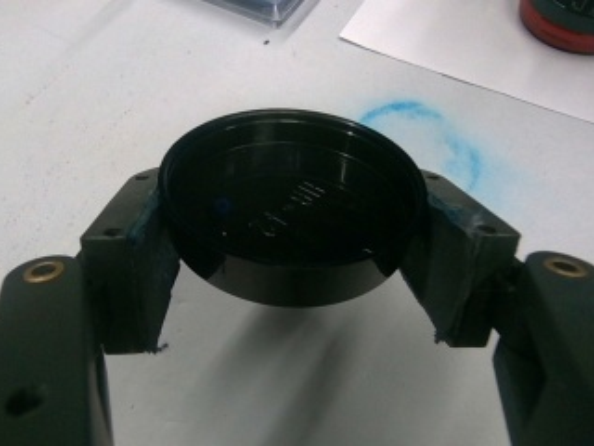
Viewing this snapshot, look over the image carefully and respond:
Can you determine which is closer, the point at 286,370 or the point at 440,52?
the point at 286,370

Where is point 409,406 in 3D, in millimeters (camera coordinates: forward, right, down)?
(117, 32, 52)

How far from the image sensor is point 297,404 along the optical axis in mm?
118

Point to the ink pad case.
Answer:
(260, 10)

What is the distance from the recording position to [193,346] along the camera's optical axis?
0.126 meters

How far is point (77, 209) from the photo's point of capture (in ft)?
0.490

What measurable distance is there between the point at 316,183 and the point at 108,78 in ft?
0.426

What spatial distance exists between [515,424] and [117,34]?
0.698ft

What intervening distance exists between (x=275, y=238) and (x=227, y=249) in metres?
0.024

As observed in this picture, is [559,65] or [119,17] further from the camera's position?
[119,17]

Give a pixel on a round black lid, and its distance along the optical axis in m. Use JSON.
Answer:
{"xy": [292, 218], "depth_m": 0.098}

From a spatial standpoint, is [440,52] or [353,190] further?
[440,52]

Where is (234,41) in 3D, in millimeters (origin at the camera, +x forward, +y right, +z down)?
(182, -29, -83)

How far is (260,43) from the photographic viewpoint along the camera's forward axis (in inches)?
7.10

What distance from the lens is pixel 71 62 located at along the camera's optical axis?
18.3 cm

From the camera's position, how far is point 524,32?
17.4 centimetres

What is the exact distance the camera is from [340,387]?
0.120 m

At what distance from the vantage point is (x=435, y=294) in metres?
0.086
